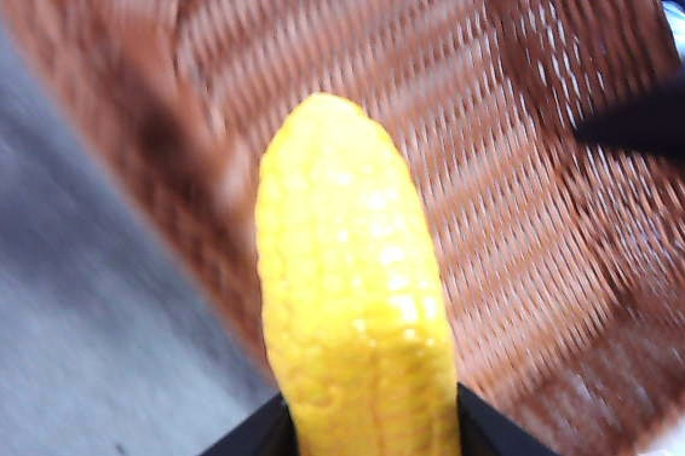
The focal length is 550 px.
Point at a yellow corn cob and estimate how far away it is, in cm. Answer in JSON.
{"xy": [360, 339], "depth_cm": 9.7}
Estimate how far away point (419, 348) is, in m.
0.100
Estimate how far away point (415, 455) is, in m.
0.095
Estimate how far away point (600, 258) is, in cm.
29.2
